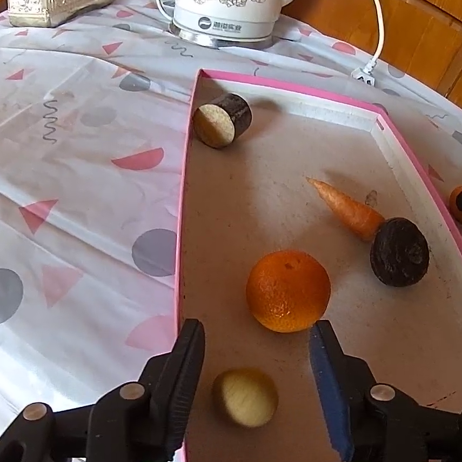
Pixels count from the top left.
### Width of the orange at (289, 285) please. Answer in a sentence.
Measured across, the orange at (289, 285) comes to 1.5 in.

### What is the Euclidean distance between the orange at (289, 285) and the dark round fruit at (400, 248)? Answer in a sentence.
Measured point to point, the orange at (289, 285) and the dark round fruit at (400, 248) are 3.4 in apart.

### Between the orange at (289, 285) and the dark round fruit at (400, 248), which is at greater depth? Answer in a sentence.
Of the orange at (289, 285) and the dark round fruit at (400, 248), the one farther from the camera is the dark round fruit.

